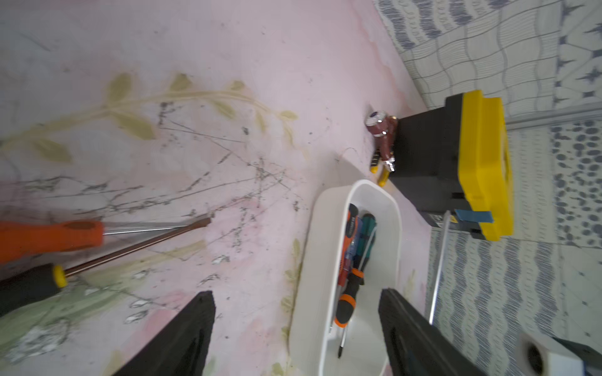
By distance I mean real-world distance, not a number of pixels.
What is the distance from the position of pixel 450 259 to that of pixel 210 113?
31.71 inches

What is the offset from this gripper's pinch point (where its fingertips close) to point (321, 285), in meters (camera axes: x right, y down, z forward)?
(0.028, 0.058, 0.144)

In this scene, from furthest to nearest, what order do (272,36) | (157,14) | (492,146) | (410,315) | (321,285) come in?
(492,146), (272,36), (321,285), (157,14), (410,315)

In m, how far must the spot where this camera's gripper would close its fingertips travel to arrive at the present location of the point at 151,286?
0.15

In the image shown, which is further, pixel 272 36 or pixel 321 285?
pixel 272 36

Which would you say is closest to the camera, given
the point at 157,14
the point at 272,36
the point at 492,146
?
the point at 157,14

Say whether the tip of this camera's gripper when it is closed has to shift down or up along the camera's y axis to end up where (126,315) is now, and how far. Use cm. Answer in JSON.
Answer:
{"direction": "down", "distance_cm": 4.6}

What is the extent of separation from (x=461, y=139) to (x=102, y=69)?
1.562ft

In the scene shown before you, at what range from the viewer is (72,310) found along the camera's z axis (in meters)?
0.14

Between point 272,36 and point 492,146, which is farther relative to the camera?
point 492,146

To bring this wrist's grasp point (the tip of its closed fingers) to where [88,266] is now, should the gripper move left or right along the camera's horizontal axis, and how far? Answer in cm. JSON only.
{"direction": "left", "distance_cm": 13.9}

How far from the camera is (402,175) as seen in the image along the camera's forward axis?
433 millimetres

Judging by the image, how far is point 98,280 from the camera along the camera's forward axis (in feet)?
0.50

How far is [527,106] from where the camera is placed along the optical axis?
0.62 meters

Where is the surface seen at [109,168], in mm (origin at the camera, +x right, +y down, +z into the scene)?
(-140, -10, 158)

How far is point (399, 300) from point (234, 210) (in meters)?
0.18

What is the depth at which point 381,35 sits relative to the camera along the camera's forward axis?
0.47 meters

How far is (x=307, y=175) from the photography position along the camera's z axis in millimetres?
298

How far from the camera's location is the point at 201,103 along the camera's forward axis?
20.4cm

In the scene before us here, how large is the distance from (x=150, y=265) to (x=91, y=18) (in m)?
0.18

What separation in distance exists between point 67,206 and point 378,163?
44.4 cm

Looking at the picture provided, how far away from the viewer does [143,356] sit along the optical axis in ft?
0.20

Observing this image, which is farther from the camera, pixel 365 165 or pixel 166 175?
pixel 365 165

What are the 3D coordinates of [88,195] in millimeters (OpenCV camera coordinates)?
(-148, 8, 150)

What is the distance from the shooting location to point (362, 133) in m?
0.40

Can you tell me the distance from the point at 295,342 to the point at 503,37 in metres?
0.71

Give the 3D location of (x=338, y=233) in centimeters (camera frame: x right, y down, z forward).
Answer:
(4.7, 5.4, 24.2)
